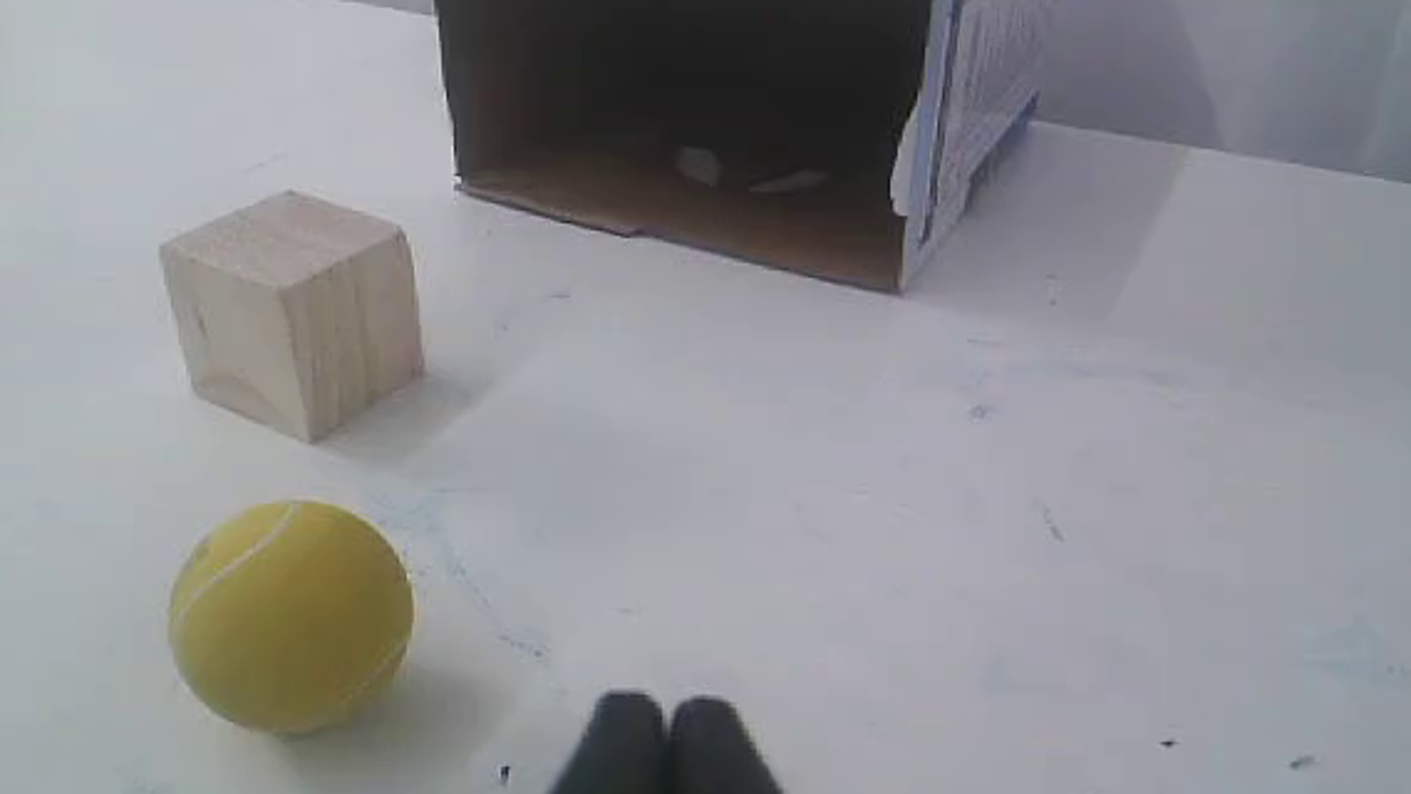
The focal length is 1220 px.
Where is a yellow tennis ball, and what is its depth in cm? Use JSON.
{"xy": [291, 616], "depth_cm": 30.2}
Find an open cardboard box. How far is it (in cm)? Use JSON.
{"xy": [732, 58], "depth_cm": 72.4}
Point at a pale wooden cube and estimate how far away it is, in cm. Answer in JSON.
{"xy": [293, 311], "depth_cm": 41.6}
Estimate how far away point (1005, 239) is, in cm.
57.9
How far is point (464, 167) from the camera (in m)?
0.63
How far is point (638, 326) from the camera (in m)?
0.52
